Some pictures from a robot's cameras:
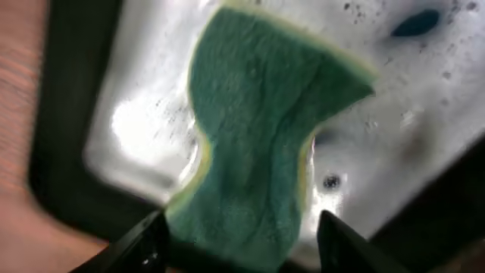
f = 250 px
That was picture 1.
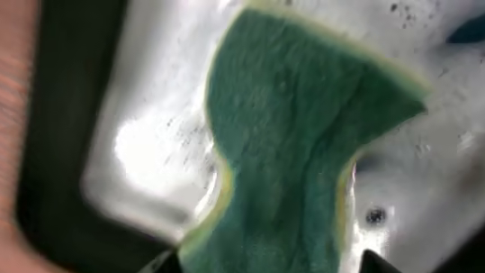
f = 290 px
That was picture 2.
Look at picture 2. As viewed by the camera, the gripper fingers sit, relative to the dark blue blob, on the left.
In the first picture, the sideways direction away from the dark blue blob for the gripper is left.
